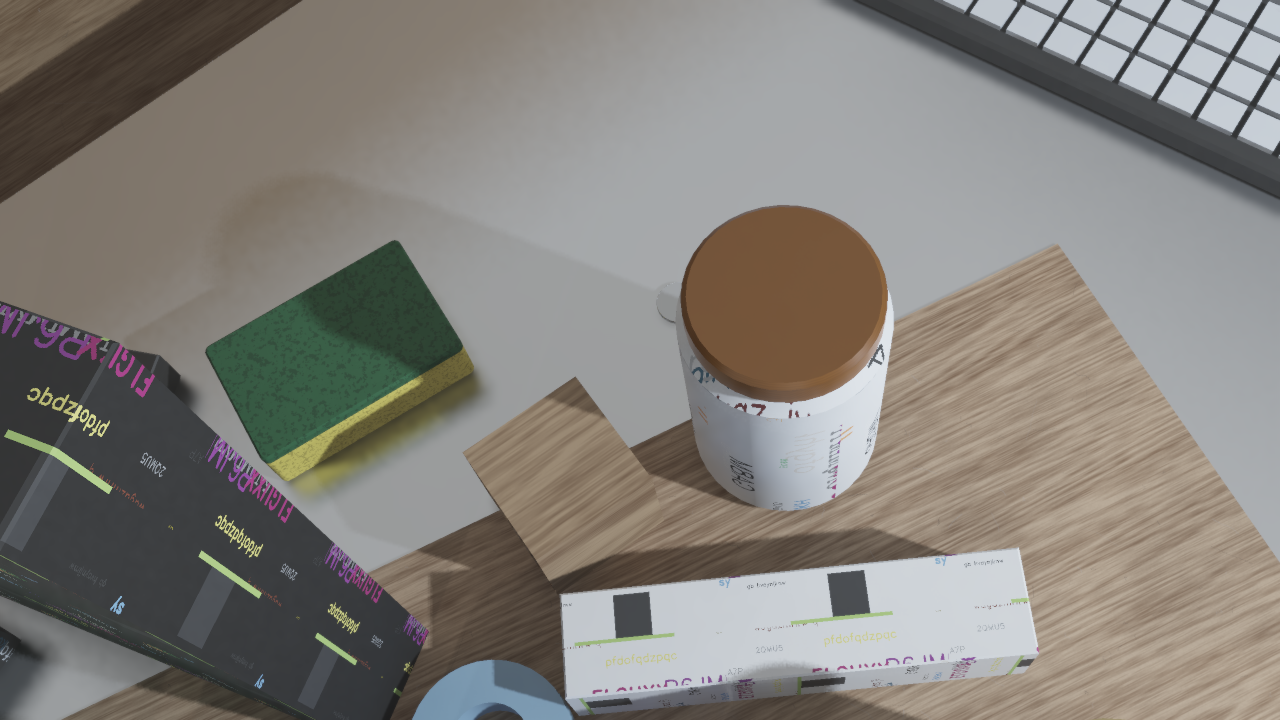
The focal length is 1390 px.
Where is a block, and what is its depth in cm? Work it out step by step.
Position in the image: (566, 484)
Opposite edges: (520, 413), (616, 553)
Size in pixels = sqrt((616 - 520)**2 + (553 - 413)**2) = 170 px
True size ~ 7.2 cm
Depth = focal length * true size / size in pixels = 1390 * 7.2 / 170 = 58.9 cm
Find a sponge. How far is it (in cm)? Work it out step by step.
Position in the image: (338, 361)
Opposite edges: (239, 418), (437, 303)
Size in pixels = sqrt((437 - 239)**2 + (418 - 303)**2) = 229 px
True size ~ 9.7 cm
Depth = focal length * true size / size in pixels = 1390 * 9.7 / 229 = 58.9 cm
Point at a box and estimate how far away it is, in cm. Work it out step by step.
Position in the image: (797, 632)
Opposite edges: (563, 656), (1030, 609)
Size in pixels = sqrt((1030 - 563)**2 + (656 - 609)**2) = 469 px
True size ~ 17.6 cm
Depth = focal length * true size / size in pixels = 1390 * 17.6 / 469 = 52.2 cm
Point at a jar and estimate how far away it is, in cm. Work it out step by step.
Position in the image: (784, 354)
Opposite edges: (677, 340), (885, 373)
Size in pixels = sqrt((885 - 677)**2 + (373 - 340)**2) = 211 px
True size ~ 7.4 cm
Depth = focal length * true size / size in pixels = 1390 * 7.4 / 211 = 48.7 cm
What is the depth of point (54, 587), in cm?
33.9
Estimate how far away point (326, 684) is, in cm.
48.9
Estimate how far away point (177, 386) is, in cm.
63.8
